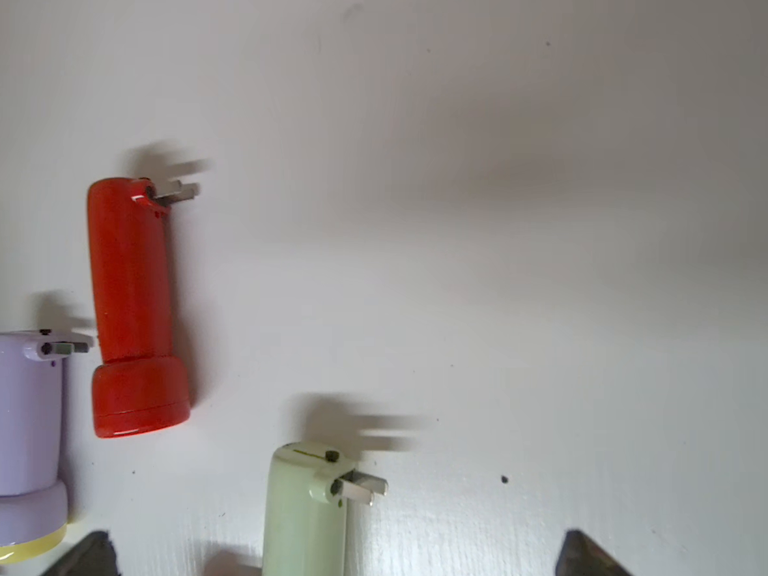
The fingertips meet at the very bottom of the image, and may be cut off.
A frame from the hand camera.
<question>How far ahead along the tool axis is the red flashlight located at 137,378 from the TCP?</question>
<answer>11.3 cm</answer>
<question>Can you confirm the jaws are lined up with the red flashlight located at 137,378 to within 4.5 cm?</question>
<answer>no</answer>
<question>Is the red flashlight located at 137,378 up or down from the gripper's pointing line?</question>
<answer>down</answer>
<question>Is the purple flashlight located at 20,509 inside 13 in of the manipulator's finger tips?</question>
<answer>yes</answer>
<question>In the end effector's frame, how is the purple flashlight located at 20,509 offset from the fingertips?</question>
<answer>left by 18.1 cm, down by 11.8 cm, forward by 11.4 cm</answer>
